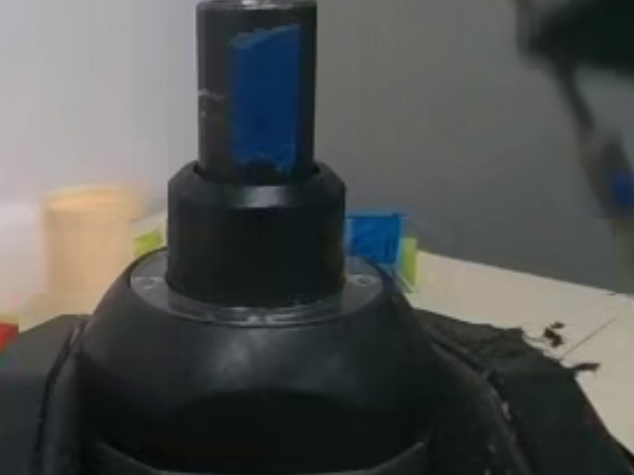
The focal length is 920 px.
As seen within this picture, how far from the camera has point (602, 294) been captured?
0.61 meters

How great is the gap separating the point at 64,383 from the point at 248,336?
0.02 meters

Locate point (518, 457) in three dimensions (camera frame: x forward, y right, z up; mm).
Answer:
(72, 15, -17)

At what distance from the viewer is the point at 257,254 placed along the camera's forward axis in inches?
3.14

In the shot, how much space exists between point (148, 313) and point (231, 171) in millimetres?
15

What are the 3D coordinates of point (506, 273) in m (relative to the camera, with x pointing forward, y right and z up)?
(0.639, 0.123, -0.024)

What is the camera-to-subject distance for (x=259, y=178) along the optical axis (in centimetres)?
8.0

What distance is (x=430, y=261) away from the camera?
2.182 feet

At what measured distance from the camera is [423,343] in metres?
0.09

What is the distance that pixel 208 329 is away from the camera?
0.258 feet

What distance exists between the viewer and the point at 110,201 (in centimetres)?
52.2

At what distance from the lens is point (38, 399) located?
7.6cm

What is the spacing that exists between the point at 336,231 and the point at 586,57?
0.241 ft

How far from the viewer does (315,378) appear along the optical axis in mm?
77

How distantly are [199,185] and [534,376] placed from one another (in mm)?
33

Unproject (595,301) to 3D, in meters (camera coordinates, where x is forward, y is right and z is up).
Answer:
(0.603, 0.170, -0.040)
